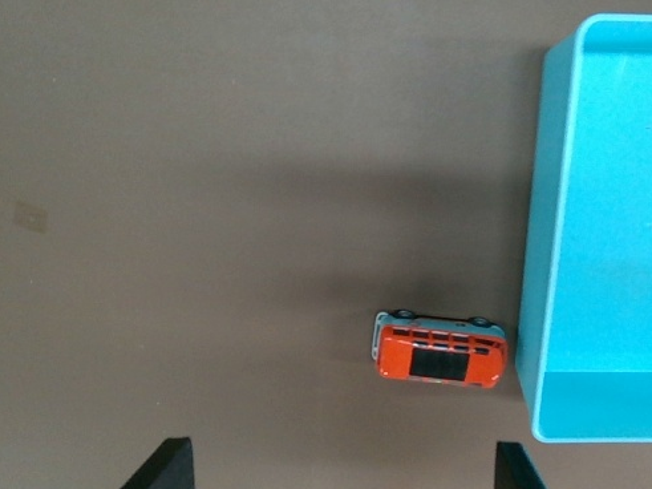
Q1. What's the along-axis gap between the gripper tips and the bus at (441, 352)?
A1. 10.1 inches.

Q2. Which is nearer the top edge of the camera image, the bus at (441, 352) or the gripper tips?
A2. The bus at (441, 352).

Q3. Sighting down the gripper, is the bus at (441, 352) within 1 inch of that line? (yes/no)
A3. No.

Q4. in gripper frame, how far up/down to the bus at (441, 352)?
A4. Down by 1.6 inches.

